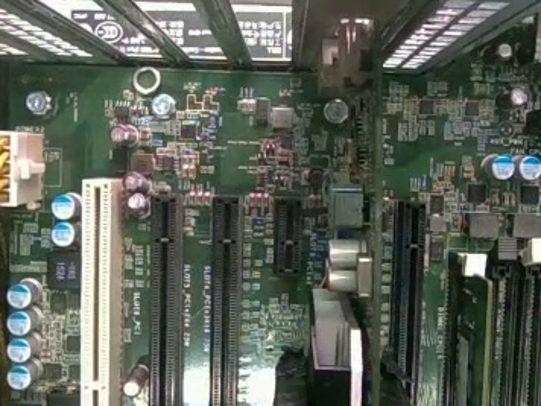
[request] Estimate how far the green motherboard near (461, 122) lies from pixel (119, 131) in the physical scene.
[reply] 115 mm
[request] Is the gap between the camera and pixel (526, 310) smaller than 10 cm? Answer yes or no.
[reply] no
